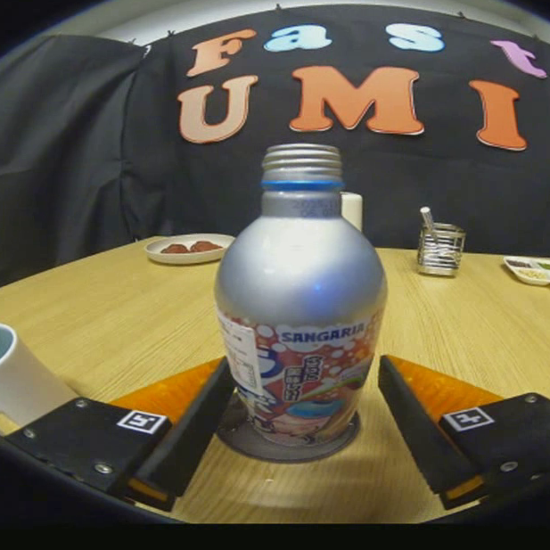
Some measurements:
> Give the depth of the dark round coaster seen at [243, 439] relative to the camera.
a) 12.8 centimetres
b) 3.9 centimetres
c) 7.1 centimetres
a
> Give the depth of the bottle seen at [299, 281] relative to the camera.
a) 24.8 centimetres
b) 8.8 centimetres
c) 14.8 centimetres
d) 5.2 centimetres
b
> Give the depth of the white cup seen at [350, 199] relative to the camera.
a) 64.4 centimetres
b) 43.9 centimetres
b
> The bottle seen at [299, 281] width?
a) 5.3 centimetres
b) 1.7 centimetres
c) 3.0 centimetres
a
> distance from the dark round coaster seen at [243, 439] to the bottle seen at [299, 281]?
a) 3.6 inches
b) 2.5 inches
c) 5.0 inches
c
